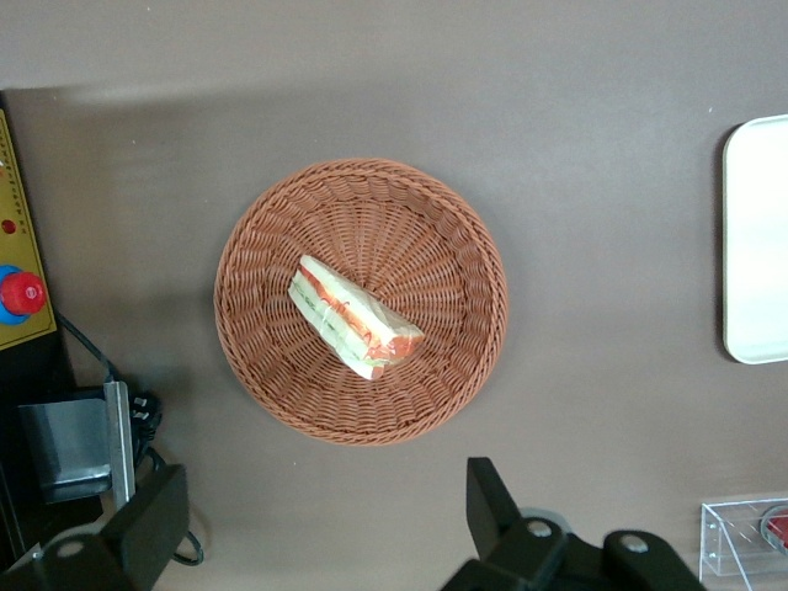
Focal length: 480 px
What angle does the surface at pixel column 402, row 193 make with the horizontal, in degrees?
66°
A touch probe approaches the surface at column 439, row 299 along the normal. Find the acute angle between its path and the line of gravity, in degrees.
4°
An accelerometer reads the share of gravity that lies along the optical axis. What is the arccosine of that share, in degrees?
10°
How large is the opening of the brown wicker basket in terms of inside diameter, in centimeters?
28 centimeters
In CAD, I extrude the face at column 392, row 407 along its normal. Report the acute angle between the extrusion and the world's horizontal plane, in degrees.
40°
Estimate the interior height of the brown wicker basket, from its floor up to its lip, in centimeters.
4 centimeters
